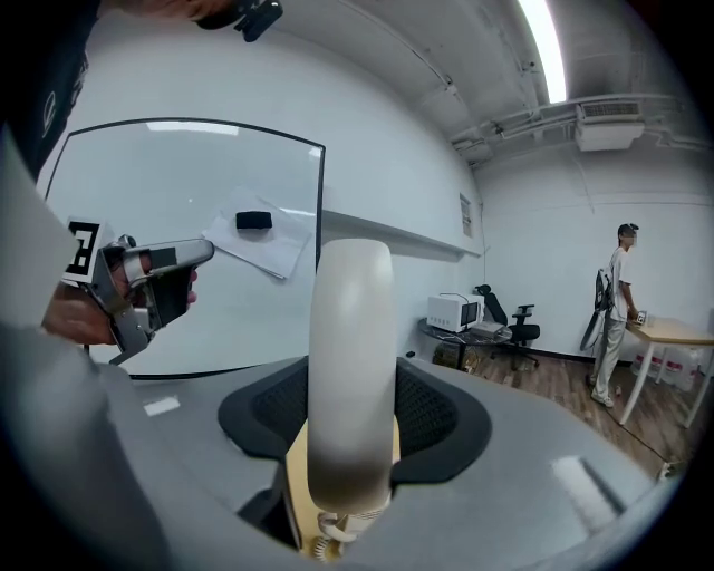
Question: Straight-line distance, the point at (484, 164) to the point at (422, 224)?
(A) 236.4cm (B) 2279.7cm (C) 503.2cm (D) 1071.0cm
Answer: A

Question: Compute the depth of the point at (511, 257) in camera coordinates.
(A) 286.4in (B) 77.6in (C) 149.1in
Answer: B

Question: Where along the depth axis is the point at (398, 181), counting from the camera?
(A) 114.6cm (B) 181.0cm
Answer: A

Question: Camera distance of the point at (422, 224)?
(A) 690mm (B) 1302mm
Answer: B

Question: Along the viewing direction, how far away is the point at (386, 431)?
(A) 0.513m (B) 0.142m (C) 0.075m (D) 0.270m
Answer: C

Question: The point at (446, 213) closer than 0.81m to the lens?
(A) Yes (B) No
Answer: B

